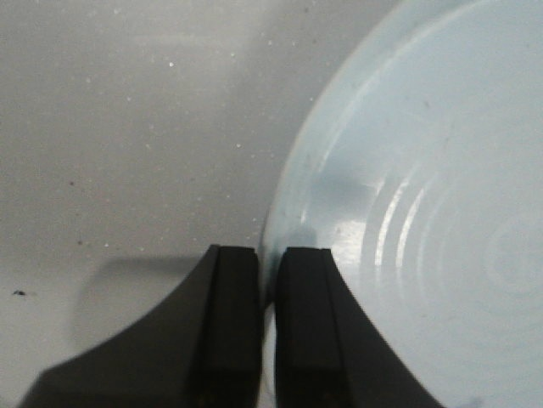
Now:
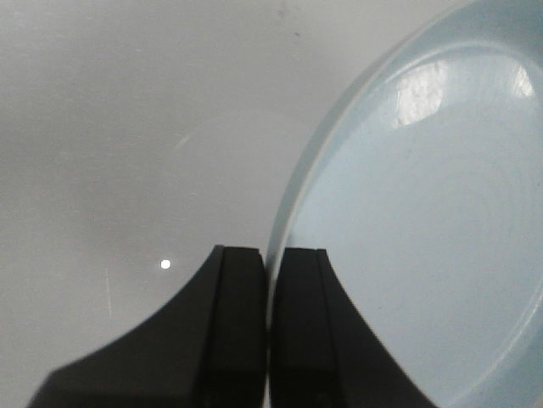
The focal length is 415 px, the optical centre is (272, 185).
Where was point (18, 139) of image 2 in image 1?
out of view
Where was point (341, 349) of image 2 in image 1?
on the gripper
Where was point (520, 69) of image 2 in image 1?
out of view
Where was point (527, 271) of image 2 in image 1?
out of view
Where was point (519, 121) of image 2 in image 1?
out of view
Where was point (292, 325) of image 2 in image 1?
on the gripper
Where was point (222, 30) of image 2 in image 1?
out of view
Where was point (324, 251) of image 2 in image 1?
moved
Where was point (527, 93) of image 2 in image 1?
out of view
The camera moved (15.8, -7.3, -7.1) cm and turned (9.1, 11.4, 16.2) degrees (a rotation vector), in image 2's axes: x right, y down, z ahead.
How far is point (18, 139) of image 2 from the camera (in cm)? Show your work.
In image 1: out of view, so can't triangulate
Estimated depth: about 20.4 cm
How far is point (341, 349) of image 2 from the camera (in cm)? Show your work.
In image 1: it moves with the camera, so can't triangulate
Estimated depth: about 7.6 cm
